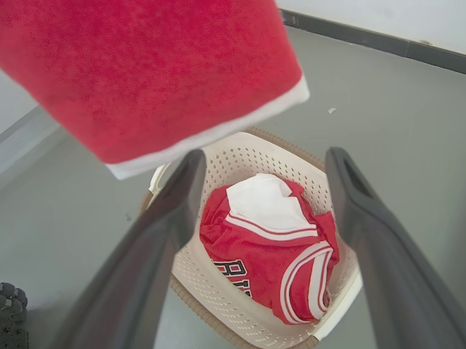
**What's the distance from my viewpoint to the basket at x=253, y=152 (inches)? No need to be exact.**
About 20 in.

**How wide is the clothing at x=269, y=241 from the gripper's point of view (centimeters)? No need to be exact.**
It measures about 23 cm.

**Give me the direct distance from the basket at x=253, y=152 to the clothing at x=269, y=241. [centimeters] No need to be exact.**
Approximately 15 cm.

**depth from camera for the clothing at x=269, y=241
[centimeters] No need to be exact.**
Roughly 47 cm from the viewpoint.

